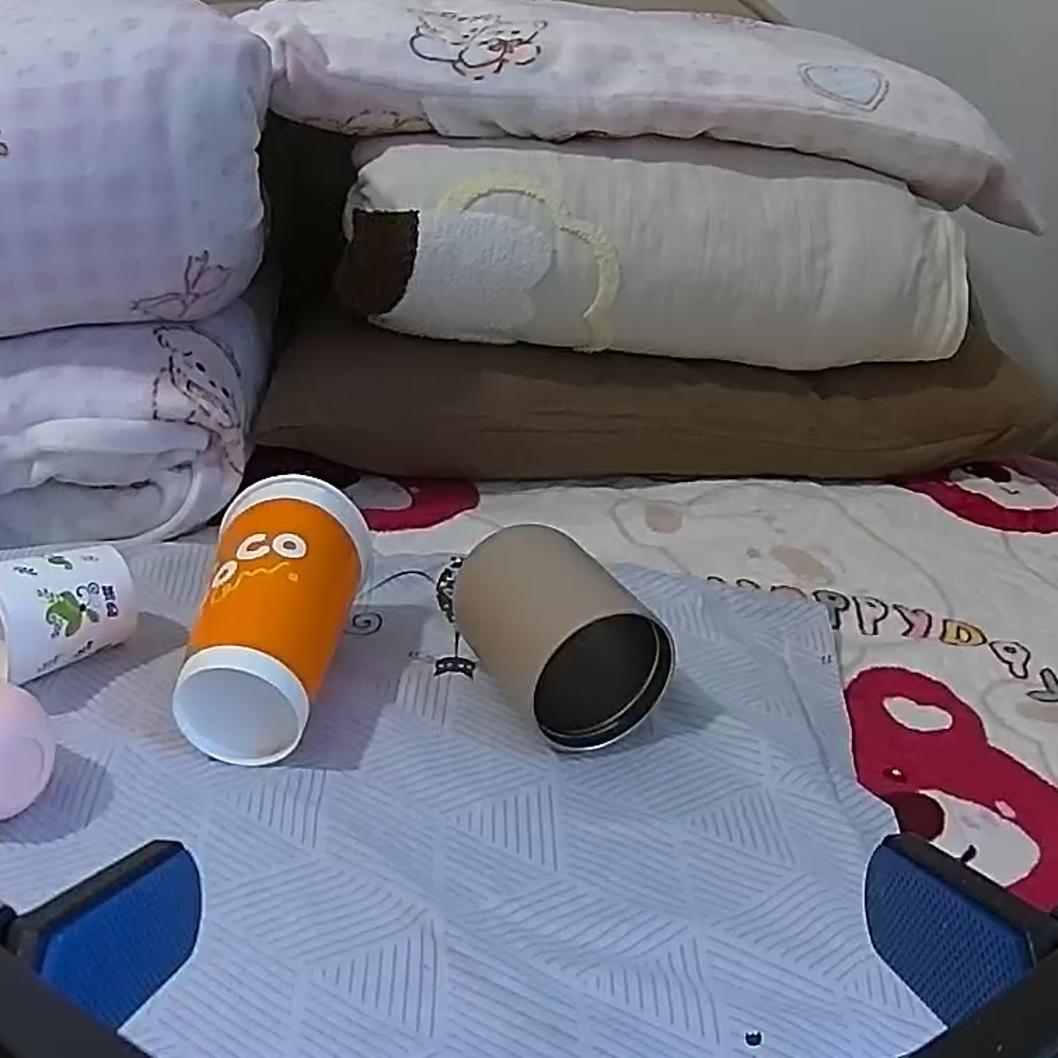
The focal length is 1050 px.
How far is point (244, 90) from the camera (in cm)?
56.0
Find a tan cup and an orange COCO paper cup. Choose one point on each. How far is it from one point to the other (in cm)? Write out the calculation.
Tan cup: pixel (561, 635), depth: about 45.7 cm
Orange COCO paper cup: pixel (296, 541), depth: about 49.6 cm
Difference across the image: about 13.4 cm
Depth difference = 49.6 - 45.7 = 3.9 cm
Straight-line distance = sqrt(difference across the image^2 + depth difference^2) = sqrt(13.4^2 + 3.9^2) = 14.0 cm
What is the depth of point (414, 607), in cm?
59.3
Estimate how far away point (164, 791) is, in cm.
44.0
